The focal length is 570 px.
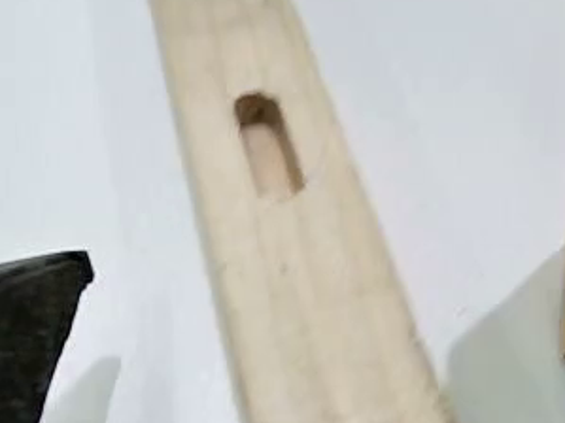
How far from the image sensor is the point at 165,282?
5.35 inches

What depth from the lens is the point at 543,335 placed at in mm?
127

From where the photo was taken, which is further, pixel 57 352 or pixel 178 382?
pixel 178 382

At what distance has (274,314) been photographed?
11.3cm

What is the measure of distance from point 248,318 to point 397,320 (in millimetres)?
29

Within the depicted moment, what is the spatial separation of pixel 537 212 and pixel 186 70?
96mm

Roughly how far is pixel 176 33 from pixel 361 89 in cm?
5.0

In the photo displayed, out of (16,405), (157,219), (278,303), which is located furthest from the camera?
(157,219)

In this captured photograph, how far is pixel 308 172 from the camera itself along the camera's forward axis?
0.13 metres

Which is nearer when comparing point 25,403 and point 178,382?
point 25,403

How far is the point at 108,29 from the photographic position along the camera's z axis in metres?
0.18

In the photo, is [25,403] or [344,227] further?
[344,227]

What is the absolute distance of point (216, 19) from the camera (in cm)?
15.4

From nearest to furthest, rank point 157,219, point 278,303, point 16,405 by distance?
1. point 16,405
2. point 278,303
3. point 157,219

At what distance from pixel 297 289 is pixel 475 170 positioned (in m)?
0.07

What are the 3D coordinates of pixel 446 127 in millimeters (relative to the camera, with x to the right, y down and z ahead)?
(46, -24, 157)

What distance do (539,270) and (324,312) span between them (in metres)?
0.06

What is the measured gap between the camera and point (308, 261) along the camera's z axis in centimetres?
11.8

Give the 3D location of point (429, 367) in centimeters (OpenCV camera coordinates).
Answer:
(2.8, 3.0, 10.6)

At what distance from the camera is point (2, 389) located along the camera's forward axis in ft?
0.28

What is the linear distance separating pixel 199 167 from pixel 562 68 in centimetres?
11.7

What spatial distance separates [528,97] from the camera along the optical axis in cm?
16.3

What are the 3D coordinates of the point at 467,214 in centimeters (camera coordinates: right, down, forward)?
(4.8, 0.0, 14.3)
